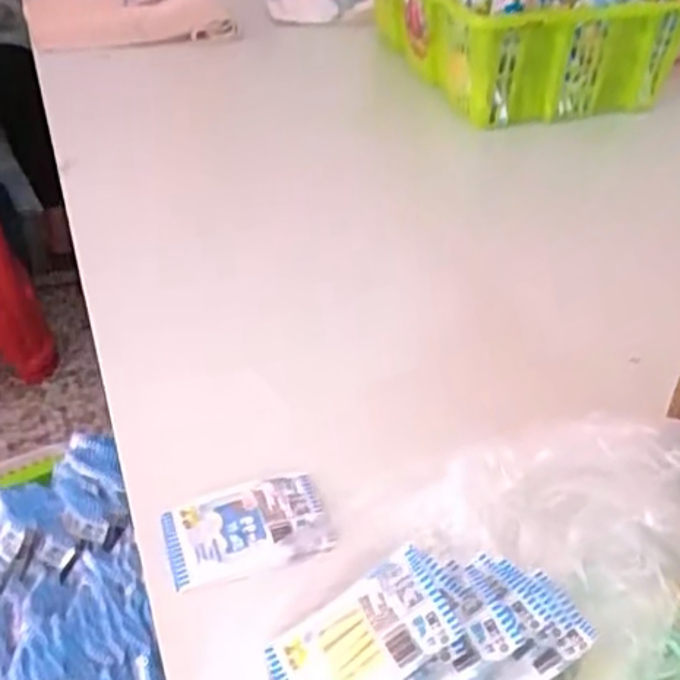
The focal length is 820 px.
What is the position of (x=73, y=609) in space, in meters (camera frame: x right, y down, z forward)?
(-0.231, 0.233, 0.725)

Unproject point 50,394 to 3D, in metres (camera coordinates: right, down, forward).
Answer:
(-0.551, 0.103, 1.582)

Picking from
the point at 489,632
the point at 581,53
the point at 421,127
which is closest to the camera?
the point at 489,632

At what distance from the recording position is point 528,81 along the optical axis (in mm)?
1114

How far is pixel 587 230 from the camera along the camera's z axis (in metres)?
1.224

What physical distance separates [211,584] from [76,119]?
899 millimetres

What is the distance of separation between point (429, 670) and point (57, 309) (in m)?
1.610

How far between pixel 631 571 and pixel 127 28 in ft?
3.461

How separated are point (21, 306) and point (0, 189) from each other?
28.5 centimetres

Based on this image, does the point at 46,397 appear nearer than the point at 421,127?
No

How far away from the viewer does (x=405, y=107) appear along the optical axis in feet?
4.275

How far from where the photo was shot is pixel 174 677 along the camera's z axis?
482 mm

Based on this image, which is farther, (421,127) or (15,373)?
(15,373)

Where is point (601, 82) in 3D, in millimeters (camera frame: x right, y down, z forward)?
(374, -367, 1161)

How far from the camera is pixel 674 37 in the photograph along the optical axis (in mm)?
1130

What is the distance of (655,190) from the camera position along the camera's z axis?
117.6cm

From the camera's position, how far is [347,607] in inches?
18.95

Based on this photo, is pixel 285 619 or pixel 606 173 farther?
pixel 606 173

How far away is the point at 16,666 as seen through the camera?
690 mm

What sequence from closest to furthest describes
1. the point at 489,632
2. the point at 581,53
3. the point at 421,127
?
the point at 489,632
the point at 581,53
the point at 421,127

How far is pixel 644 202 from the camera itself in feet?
3.920

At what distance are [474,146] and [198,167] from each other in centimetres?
50.1

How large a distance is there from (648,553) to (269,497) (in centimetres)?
24.8
